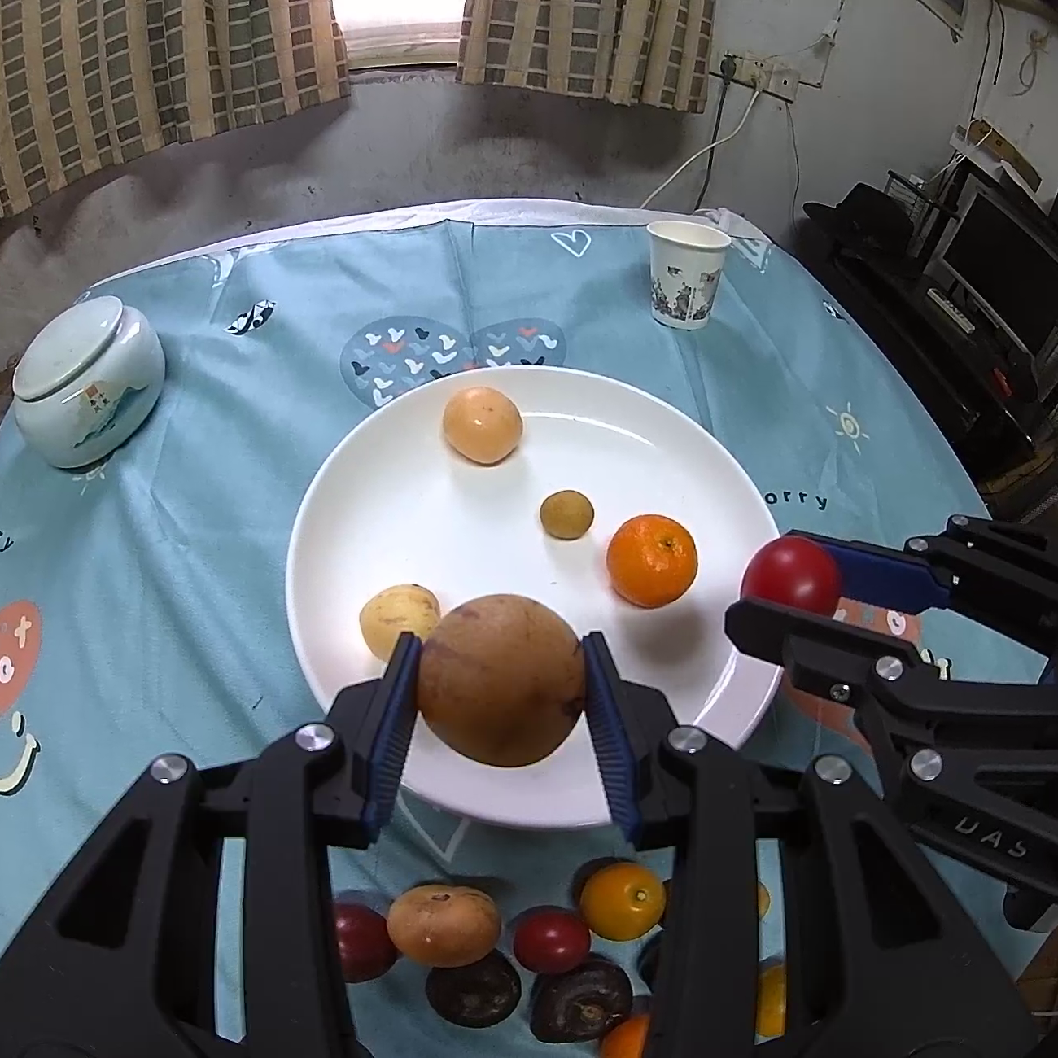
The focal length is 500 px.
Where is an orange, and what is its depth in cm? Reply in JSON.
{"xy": [650, 553], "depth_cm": 22.5}
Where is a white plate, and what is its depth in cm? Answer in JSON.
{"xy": [397, 509], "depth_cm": 26.8}
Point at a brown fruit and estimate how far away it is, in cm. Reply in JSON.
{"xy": [500, 674], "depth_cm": 10.0}
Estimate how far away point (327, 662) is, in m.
0.203
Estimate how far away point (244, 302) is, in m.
0.376
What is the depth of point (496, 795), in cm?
18.0
